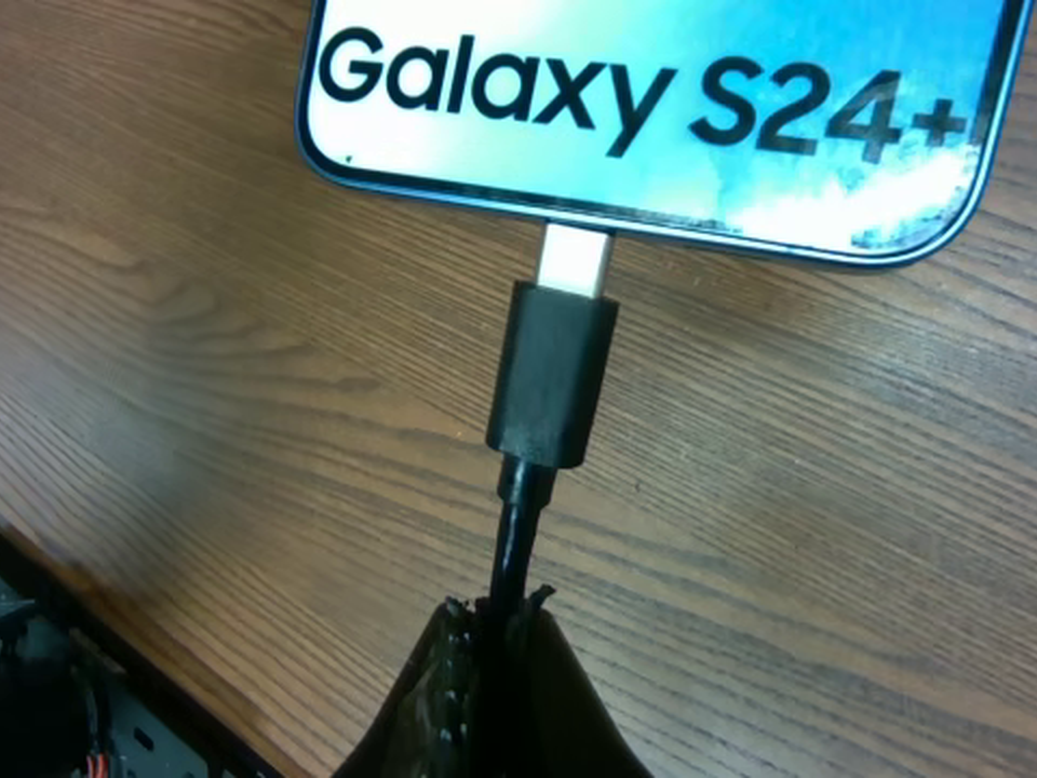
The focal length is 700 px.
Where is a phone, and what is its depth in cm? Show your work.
Position in the image: (770, 128)
Edge pixels: (297, 133), (997, 133)
Span in pixels = 997 - 297 = 700 px
Actual span ≈ 7.6 cm
Depth = focal length · actual span / span in pixels = 700 · 7.6 / 700 = 7.6 cm
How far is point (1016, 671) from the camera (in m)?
0.235
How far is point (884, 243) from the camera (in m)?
0.069
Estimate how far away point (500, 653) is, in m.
0.079
